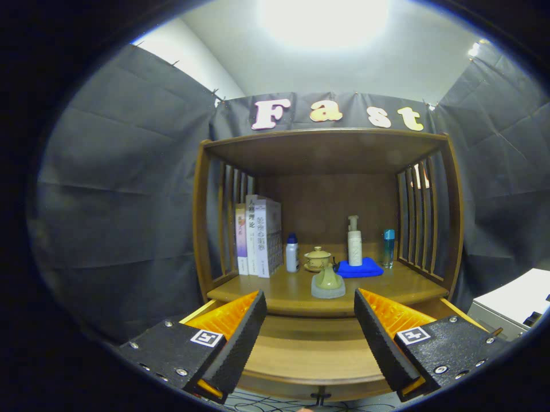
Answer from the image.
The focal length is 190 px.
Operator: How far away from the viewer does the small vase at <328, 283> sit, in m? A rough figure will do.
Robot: around 0.35 m
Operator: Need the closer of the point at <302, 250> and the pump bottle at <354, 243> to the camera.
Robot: the pump bottle at <354, 243>
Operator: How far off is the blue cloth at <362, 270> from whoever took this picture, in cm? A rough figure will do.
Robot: around 44 cm
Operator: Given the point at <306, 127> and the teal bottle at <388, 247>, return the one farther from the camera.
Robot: the point at <306, 127>
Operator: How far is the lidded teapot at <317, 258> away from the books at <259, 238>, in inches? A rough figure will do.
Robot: around 7 in
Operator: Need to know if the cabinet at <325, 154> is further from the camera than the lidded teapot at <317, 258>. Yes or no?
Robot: no
